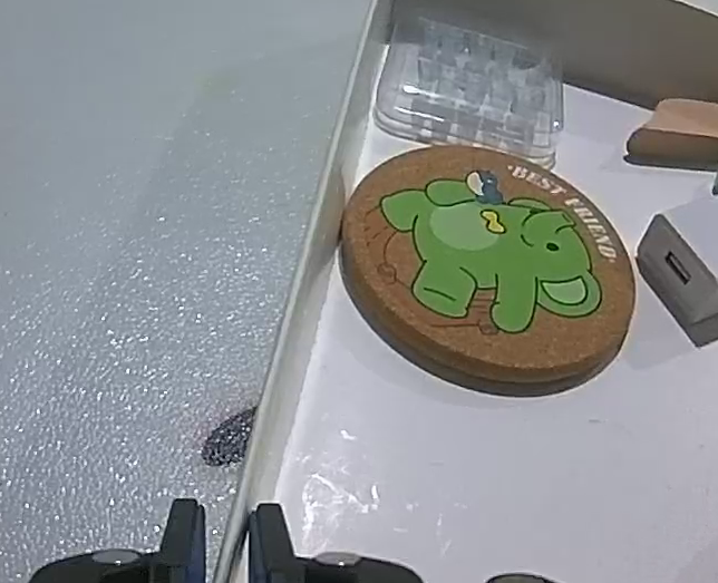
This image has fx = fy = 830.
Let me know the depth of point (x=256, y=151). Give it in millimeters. 281 millimeters.
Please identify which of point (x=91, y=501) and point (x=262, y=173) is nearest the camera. Point (x=91, y=501).
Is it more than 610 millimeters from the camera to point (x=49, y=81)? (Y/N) N.
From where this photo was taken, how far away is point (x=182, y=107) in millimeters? 290 millimeters.
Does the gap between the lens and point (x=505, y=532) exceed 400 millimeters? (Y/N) N.
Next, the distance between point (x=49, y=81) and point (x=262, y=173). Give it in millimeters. 93 millimeters.
